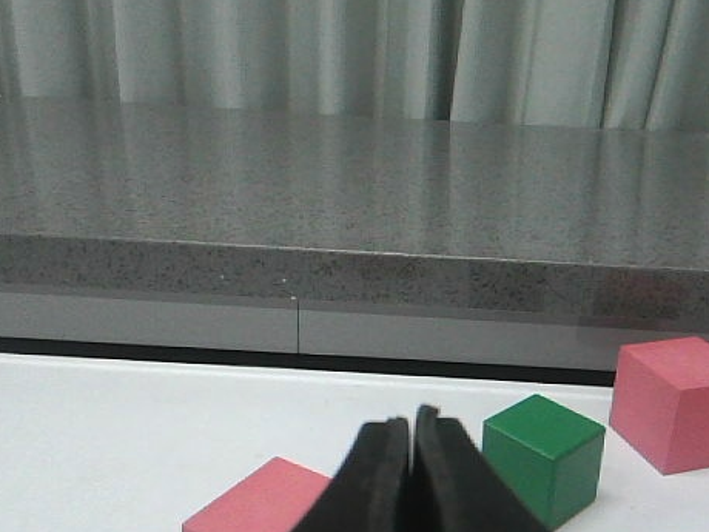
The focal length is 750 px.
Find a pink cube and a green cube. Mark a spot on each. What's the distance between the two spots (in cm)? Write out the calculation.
Pink cube: pixel (683, 406), depth ≈ 44.4 cm
Green cube: pixel (543, 447), depth ≈ 39.5 cm
Gap in the image plane ≈ 9.2 cm
Depth gap = 44.4 - 39.5 = 4.9 cm
Straight-line distance = sqrt(gap in the image plane^2 + depth gap^2) = sqrt(9.2^2 + 4.9^2) = 10.4 cm
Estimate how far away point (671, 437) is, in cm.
45.2
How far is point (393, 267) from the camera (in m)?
0.533
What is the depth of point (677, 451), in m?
0.458
